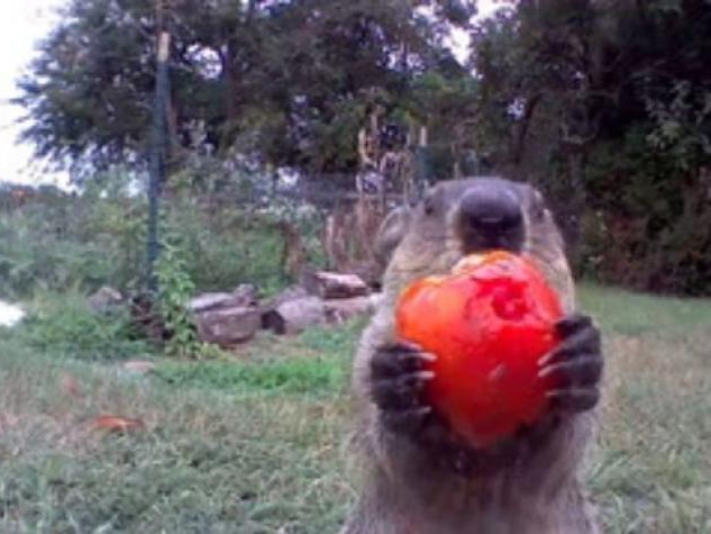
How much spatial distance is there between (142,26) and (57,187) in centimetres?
894

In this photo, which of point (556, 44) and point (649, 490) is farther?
point (556, 44)

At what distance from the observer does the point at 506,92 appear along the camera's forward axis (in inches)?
671

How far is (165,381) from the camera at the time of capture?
266 inches

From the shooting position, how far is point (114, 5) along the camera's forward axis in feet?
74.5

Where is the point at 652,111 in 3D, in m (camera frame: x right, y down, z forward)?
(3.39, -1.77, 16.05)

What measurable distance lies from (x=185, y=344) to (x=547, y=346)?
6.11 metres

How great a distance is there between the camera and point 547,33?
650 inches

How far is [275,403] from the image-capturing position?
5888mm

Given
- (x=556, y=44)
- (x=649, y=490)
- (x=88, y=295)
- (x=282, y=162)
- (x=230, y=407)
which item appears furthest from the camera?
(x=282, y=162)

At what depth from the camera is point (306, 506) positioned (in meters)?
4.21

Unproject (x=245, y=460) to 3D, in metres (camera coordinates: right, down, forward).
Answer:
(-0.37, 0.64, 4.68)

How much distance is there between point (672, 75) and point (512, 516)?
14.3m

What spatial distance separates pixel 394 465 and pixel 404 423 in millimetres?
244

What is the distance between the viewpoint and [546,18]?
643 inches

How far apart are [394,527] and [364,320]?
688cm

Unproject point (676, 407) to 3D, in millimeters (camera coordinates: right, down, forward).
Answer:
(1352, 591, 5906)

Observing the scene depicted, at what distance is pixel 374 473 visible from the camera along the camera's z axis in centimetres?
276

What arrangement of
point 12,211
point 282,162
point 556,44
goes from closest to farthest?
point 12,211
point 556,44
point 282,162

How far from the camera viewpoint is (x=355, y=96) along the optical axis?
21.7 metres

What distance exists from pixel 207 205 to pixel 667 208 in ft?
19.4

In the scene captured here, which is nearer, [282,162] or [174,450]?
[174,450]

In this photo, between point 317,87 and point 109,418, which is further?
point 317,87
